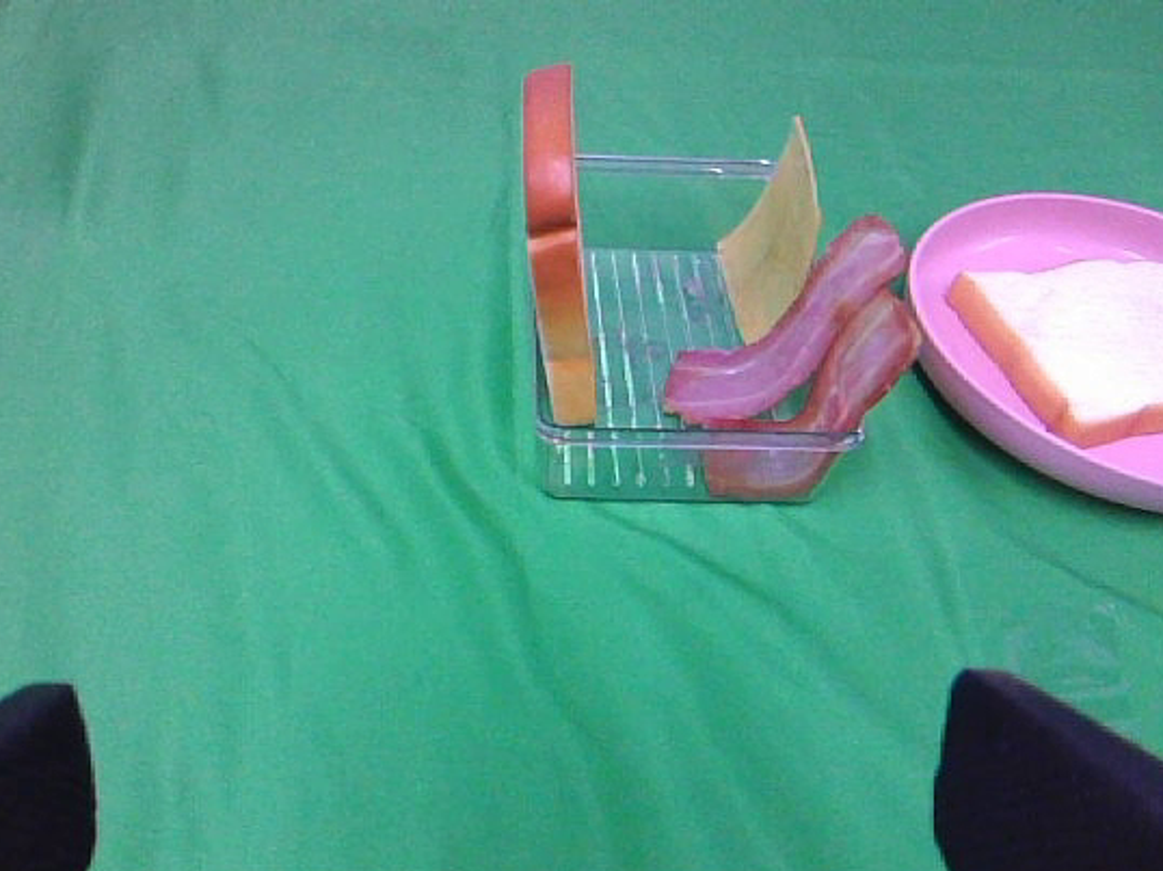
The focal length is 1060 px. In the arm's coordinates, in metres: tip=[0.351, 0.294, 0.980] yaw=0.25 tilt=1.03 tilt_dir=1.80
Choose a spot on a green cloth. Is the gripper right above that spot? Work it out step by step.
Green cloth: pixel (468, 755)
Going straight down, the gripper lands: below the picture
Offset right in the picture ≈ -0.002 m
Offset up in the picture ≈ 0.108 m
Picture right, in the arm's axes = (cos(yaw), sin(yaw)) = (cos(0.25), sin(0.25)) = (0.969, 0.247)
Picture up, in the arm's axes = (-sin(yaw), cos(yaw)) = (-0.247, 0.969)
Move = offset right * picture right + offset up * picture up = -0.002 * (0.969, 0.247) + 0.108 * (-0.247, 0.969) = (-0.029, 0.104) m
New position = tip + move = (0.351, 0.294) + (-0.029, 0.104) = (0.322, 0.398) m
Length of the move = sqrt((-0.029)^2 + 0.104^2) = 0.108 m
Lined up (within 0.02 m)? 0.108 >= 0.02, so no
